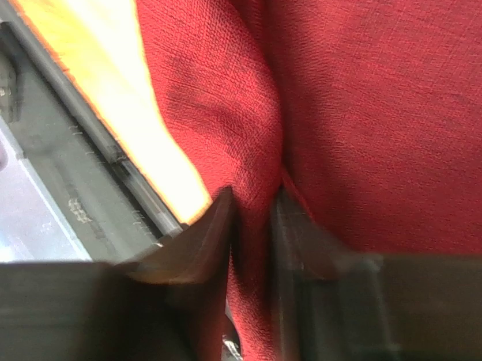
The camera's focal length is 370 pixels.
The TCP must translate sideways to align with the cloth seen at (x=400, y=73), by 4.6 centimeters to the right.
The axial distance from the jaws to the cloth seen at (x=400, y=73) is 1.0 centimeters.
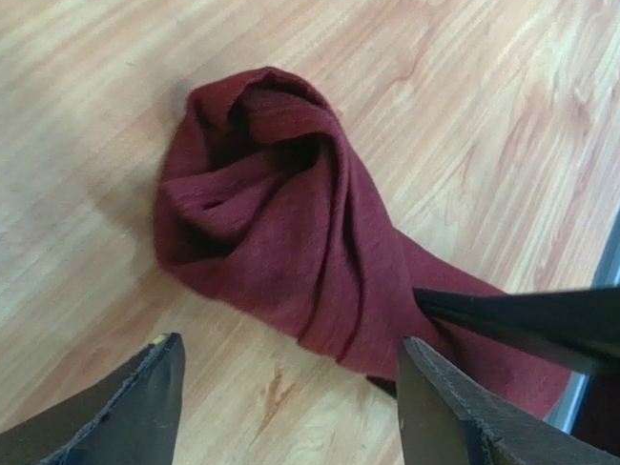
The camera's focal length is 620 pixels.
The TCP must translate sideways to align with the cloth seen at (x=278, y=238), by 0.4 centimeters to the left.
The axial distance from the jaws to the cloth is 4.0 centimeters.
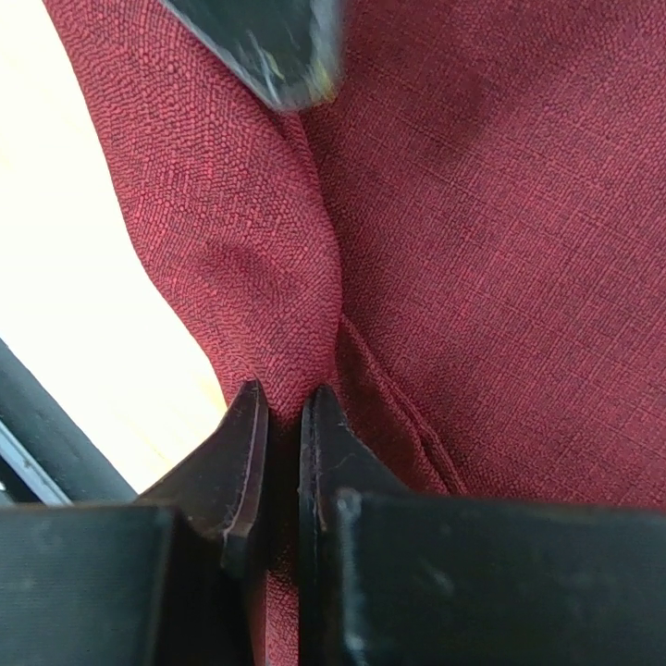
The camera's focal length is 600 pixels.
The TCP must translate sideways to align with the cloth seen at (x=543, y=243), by 6.6 centimeters to the right.
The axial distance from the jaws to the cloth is 3.0 centimeters.
